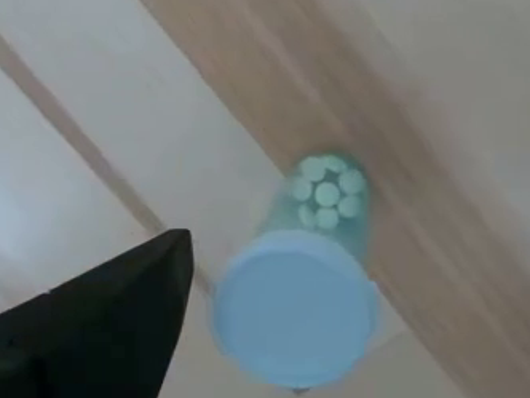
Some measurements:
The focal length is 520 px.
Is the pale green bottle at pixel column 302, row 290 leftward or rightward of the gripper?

left

